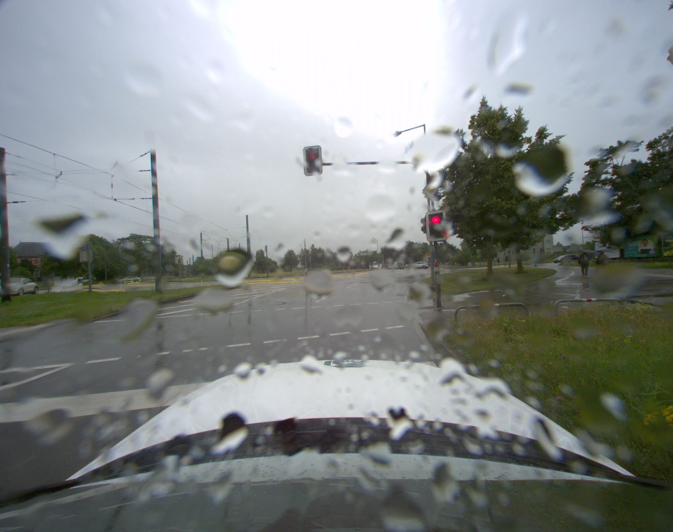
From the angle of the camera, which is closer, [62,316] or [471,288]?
[62,316]

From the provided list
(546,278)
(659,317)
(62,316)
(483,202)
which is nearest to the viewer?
(659,317)

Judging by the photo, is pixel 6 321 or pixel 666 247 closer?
pixel 6 321

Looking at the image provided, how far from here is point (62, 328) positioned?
6.71 m

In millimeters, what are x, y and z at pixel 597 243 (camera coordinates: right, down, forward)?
(39099, -3112, 38395)

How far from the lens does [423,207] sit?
28.2ft

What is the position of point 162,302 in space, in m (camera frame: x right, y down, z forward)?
(-7.50, 1.59, 10.59)

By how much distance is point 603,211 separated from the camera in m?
36.7

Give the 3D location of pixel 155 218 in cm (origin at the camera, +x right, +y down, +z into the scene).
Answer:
(-1074, -265, 1455)

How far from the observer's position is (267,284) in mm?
21077

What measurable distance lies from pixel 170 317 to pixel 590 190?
171ft

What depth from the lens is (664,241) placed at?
2990 cm

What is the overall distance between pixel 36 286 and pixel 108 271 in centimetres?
5540

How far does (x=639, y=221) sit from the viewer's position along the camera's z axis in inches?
1251

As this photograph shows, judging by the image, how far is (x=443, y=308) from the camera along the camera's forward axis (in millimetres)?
8118

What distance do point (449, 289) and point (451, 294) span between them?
4.90ft

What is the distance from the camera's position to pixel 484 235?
18.6 m

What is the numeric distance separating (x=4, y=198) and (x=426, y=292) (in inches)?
936

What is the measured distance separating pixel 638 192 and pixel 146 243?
108005mm

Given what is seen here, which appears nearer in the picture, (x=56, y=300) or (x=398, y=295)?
(x=398, y=295)

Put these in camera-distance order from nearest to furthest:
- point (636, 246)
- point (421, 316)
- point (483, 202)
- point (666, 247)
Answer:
point (421, 316) < point (483, 202) < point (666, 247) < point (636, 246)

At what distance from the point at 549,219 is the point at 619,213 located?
29.9 m

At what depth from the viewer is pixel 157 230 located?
1465 centimetres
